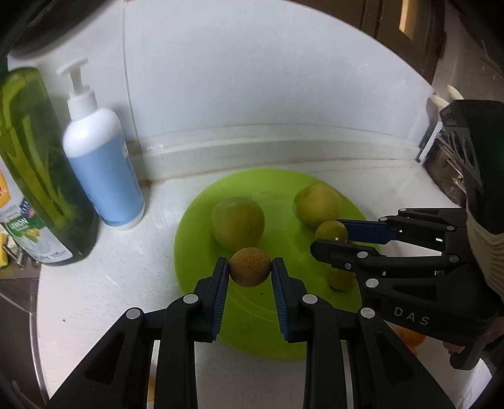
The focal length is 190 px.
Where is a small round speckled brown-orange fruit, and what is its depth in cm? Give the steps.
Position in the image: (250, 266)
Edges: (249, 247), (251, 287)
Apparent size = sqrt((251 - 249)^2 + (287 - 247)^2) = 40 px
Actual size ≈ 2.5 cm
Depth = focal length * actual size / apparent size = 190 * 2.5 / 40 = 11.9 cm
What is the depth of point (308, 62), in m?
0.191
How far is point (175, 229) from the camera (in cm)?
20.5
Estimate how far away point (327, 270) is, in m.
0.183
